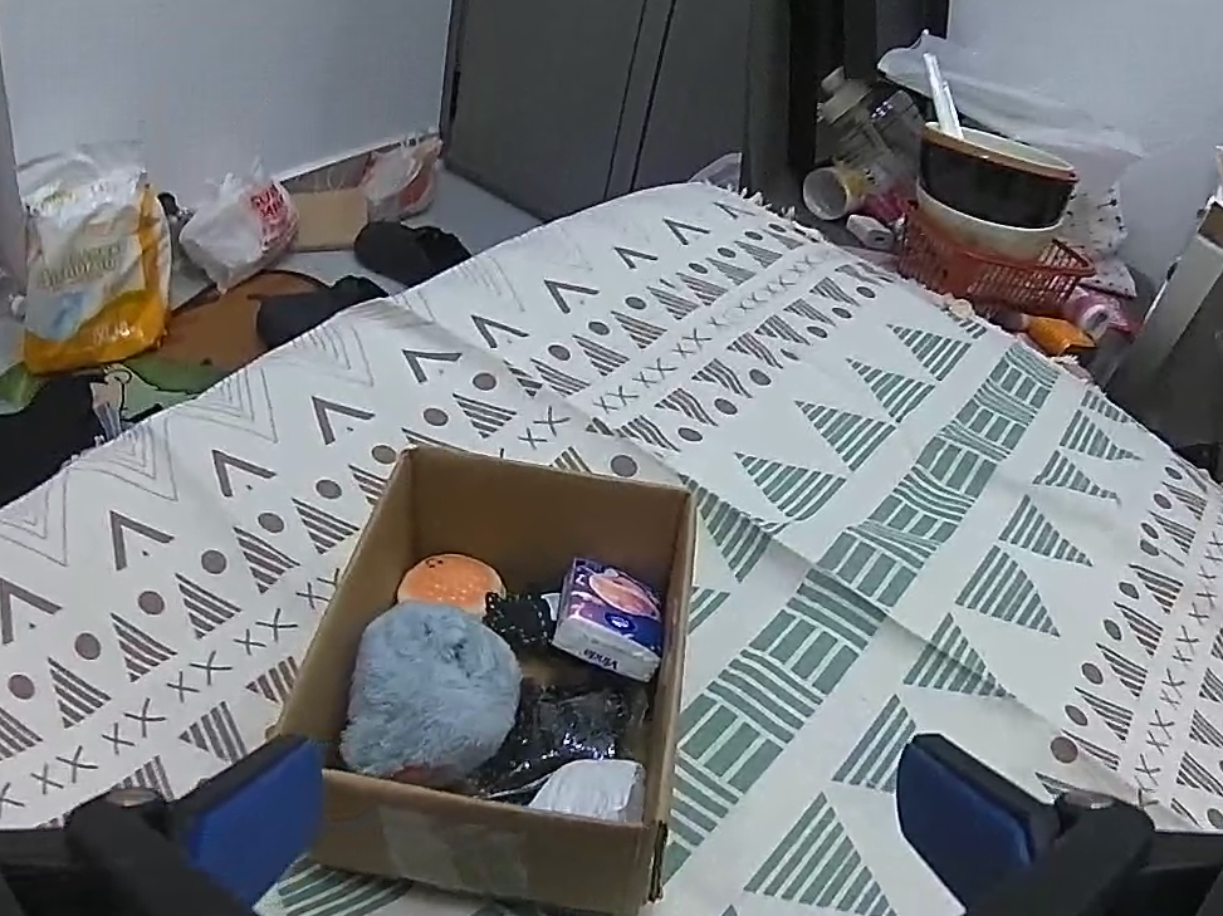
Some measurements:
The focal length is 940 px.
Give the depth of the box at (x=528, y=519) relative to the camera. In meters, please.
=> 0.486 meters
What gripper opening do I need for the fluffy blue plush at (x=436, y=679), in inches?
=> 2.8 inches
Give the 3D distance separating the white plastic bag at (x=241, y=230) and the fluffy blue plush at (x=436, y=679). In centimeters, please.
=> 124.6 centimeters
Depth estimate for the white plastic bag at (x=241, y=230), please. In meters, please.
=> 1.380 meters
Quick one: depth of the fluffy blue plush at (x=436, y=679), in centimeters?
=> 38.5 centimeters
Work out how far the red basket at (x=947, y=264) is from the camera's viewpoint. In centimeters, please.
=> 82.4 centimeters
